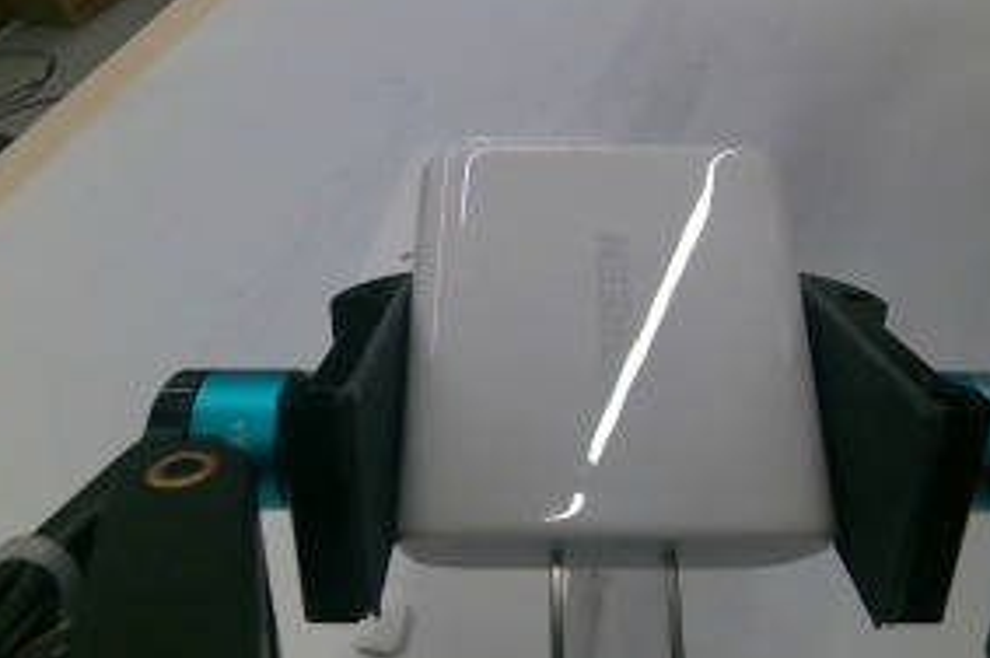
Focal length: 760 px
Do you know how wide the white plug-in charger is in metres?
0.049

